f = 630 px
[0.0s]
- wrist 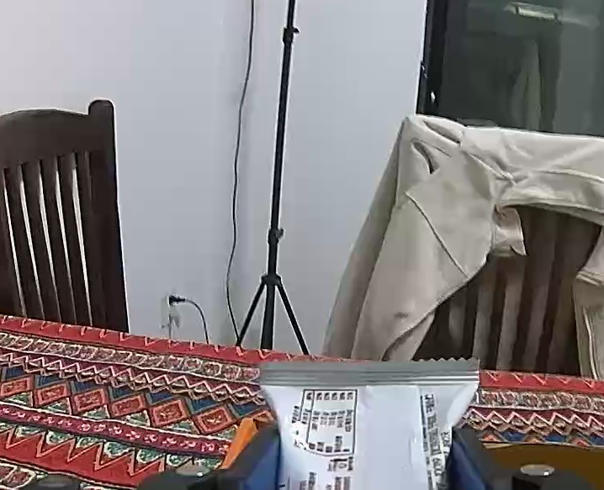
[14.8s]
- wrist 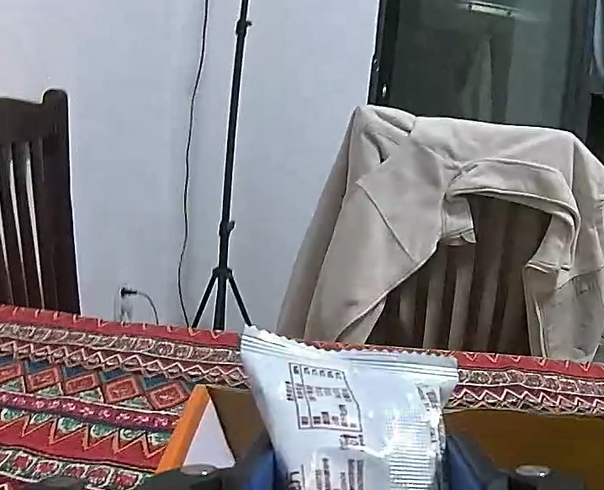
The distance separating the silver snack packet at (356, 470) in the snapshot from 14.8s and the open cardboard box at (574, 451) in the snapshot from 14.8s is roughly 0.28 m.
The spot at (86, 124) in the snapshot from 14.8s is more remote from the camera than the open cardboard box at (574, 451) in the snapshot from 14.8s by 0.86 m.
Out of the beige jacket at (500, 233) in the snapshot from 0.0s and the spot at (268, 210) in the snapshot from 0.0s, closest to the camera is the beige jacket at (500, 233) in the snapshot from 0.0s.
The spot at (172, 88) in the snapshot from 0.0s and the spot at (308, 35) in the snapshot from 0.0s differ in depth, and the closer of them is the spot at (172, 88) in the snapshot from 0.0s.
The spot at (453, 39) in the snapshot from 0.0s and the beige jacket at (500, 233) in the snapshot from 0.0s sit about 0.96 m from each other.
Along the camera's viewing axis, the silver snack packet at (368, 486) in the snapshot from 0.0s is 0.13 m out.
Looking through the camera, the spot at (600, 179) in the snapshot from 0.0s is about 1.03 m away.
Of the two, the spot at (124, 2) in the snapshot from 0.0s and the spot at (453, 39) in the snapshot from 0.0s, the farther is the spot at (453, 39) in the snapshot from 0.0s.
